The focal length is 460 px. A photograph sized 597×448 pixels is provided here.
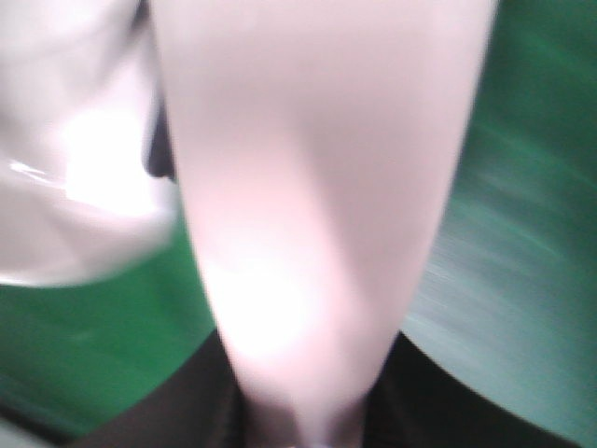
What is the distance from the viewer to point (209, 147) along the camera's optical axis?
74 millimetres

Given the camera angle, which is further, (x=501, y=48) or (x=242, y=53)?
(x=501, y=48)

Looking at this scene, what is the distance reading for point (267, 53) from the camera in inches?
2.70

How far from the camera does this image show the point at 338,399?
8.5cm

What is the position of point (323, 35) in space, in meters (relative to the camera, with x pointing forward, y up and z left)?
(0.066, 0.025, -0.003)

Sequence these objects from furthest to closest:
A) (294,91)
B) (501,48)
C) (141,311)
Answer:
(141,311), (501,48), (294,91)

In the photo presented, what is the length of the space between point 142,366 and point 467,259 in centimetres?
17.2

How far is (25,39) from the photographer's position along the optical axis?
0.533 feet

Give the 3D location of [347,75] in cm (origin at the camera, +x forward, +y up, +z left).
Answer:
(6.8, 2.0, -0.7)

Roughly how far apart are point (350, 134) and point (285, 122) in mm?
10

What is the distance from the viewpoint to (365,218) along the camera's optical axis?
3.09 inches

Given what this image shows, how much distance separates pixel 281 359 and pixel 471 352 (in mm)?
111

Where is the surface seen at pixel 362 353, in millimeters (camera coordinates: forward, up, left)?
(82, -25, -11)

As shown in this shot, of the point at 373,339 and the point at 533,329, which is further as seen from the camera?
the point at 533,329

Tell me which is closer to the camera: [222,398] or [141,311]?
[222,398]

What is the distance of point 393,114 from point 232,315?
44 millimetres

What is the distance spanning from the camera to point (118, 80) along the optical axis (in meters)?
0.170

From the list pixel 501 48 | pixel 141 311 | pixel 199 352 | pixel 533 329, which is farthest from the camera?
pixel 141 311

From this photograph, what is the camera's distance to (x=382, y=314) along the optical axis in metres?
0.082

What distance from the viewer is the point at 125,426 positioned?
0.068 meters

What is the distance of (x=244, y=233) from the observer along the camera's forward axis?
7.8 centimetres

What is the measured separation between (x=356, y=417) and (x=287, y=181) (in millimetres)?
48

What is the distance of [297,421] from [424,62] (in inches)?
2.64
